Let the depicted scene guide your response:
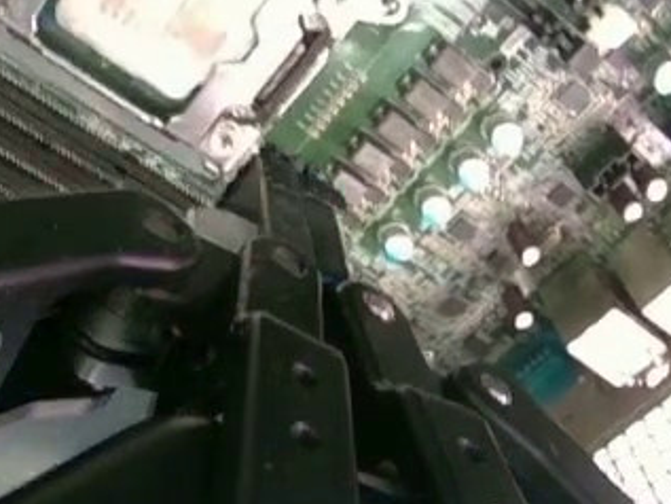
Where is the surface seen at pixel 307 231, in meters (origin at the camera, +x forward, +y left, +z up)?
(0.137, 0.005, 0.003)

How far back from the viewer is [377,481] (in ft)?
0.31

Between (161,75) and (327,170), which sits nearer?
(161,75)

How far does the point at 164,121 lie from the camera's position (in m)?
0.21

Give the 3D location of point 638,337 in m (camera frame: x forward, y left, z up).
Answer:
(0.231, -0.078, -0.022)

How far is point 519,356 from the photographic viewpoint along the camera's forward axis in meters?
0.27

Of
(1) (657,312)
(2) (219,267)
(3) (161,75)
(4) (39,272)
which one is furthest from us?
(1) (657,312)

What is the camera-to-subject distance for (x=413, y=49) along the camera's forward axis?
214 mm

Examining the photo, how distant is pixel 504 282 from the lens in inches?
10.00

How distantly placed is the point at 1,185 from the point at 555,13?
0.15m

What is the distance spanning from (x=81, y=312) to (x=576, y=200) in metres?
0.17

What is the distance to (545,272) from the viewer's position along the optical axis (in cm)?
25.2

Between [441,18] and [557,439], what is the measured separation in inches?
4.91

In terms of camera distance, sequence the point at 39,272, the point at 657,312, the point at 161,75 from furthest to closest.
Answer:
the point at 657,312
the point at 161,75
the point at 39,272

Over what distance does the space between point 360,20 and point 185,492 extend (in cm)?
15.5

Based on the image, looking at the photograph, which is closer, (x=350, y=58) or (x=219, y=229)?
(x=219, y=229)

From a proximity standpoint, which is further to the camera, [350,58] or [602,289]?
[602,289]

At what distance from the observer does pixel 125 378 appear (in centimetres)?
10.7

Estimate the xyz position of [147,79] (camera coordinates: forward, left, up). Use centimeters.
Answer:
(20.3, 4.7, 4.3)

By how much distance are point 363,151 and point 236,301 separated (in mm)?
119

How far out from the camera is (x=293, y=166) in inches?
6.29

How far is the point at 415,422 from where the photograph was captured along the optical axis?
9.8cm
